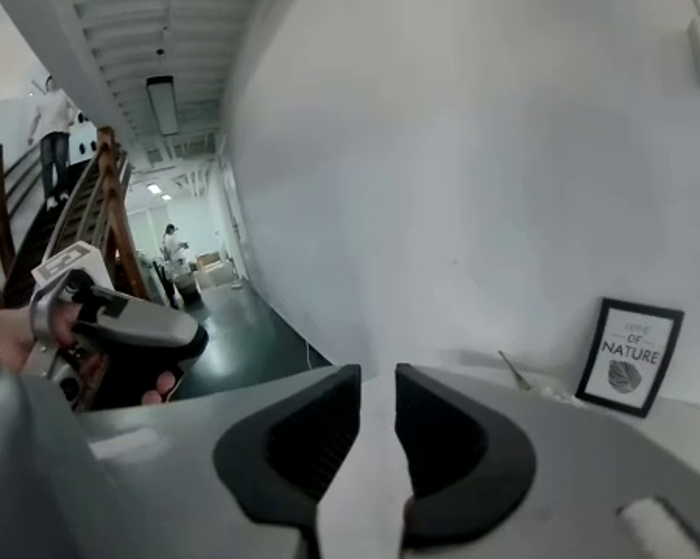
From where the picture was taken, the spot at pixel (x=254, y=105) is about 1.3m away.
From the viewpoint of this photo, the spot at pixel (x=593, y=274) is 0.3m away.
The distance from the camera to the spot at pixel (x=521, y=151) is 0.3m.
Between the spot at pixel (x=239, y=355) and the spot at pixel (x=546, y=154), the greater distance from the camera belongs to the spot at pixel (x=239, y=355).
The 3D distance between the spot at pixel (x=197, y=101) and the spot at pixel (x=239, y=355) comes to 2.9m.
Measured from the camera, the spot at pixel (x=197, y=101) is 2.1m away.
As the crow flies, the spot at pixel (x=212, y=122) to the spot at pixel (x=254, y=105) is 1.9m.
